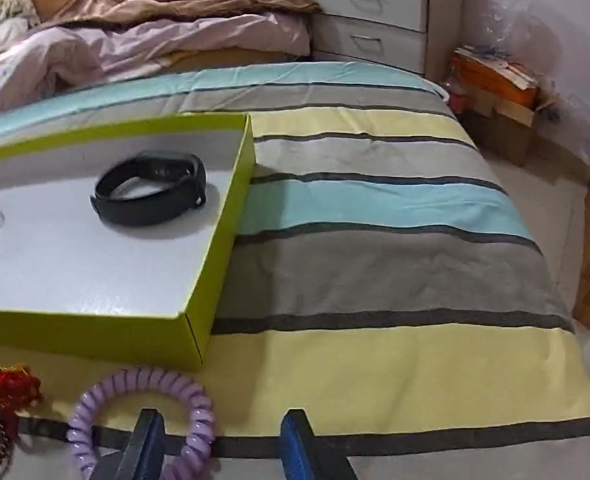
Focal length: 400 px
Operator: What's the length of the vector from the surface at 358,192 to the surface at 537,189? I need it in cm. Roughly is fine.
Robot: 126 centimeters
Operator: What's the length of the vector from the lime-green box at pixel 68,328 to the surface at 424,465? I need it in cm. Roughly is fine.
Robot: 14 centimeters
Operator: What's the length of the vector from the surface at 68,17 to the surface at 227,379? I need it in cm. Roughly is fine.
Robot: 228 centimeters
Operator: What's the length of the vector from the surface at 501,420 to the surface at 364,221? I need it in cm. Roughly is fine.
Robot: 11 centimeters
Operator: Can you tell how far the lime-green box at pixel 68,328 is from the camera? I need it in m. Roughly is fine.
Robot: 0.13 meters
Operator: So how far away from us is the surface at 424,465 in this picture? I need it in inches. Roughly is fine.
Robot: 4 inches
